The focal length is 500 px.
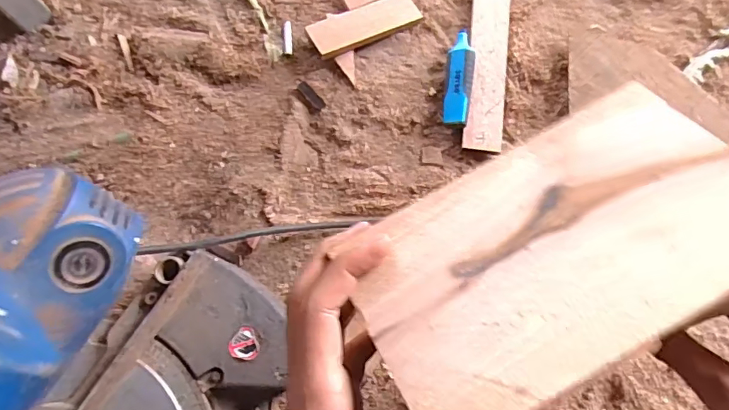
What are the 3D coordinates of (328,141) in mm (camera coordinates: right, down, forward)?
(-34, -61, 483)

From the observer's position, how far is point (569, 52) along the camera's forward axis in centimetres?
50.3

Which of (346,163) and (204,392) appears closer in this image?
(204,392)

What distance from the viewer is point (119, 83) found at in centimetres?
50.4

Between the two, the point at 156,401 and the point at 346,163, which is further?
the point at 346,163

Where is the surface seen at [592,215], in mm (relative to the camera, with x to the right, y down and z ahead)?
(106, 5, 234)

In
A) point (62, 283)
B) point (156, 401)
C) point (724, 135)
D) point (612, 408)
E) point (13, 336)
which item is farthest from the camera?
point (724, 135)

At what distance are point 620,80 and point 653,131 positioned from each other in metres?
0.273

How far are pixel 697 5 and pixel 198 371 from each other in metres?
0.608

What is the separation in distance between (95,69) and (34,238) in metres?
0.384

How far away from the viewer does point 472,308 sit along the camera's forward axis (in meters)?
0.222

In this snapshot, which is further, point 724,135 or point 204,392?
point 724,135

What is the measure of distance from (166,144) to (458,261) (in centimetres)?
34.7

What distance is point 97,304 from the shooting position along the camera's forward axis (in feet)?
0.648

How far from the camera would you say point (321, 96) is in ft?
1.604

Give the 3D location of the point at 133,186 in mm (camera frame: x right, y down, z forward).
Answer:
(-214, -17, 464)

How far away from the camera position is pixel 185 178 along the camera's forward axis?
47.2 centimetres

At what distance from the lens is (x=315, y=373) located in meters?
0.221

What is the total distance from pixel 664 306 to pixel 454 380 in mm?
89

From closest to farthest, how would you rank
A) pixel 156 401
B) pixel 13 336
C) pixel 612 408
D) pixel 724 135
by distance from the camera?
pixel 13 336 → pixel 156 401 → pixel 612 408 → pixel 724 135

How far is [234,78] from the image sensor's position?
50.5 cm

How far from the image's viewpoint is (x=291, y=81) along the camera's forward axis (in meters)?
0.499

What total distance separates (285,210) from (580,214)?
11.43 inches
